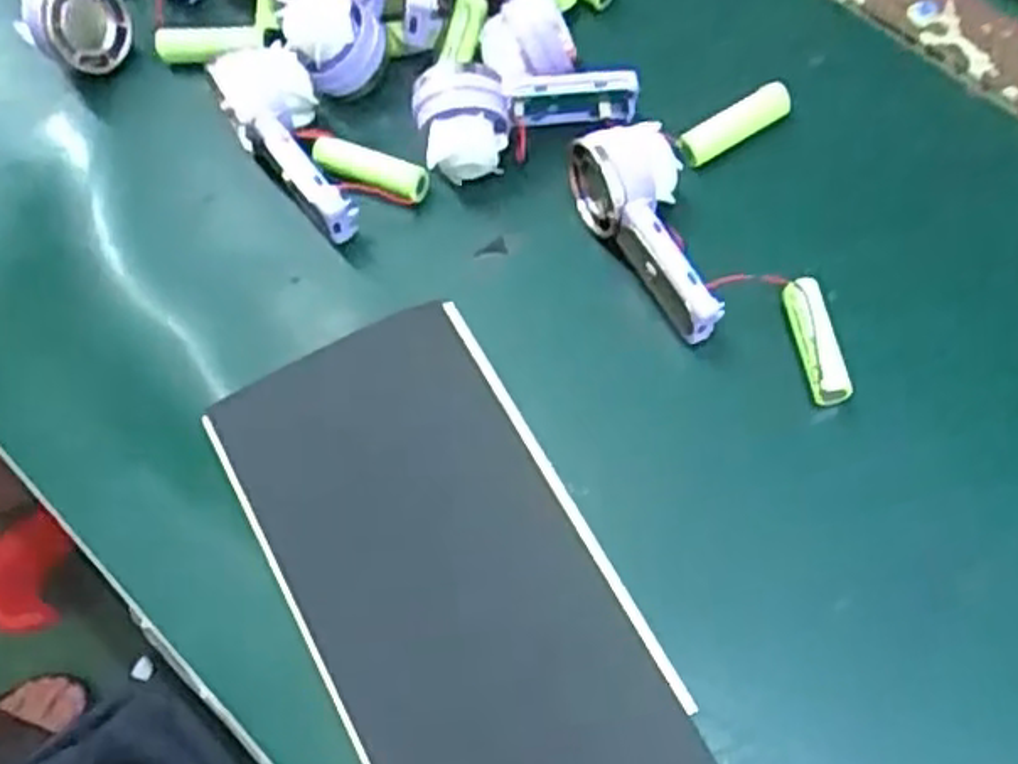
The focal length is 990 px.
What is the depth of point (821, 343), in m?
0.38
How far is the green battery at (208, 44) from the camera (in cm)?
46.5
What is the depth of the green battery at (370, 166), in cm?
43.2
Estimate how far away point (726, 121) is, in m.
0.42
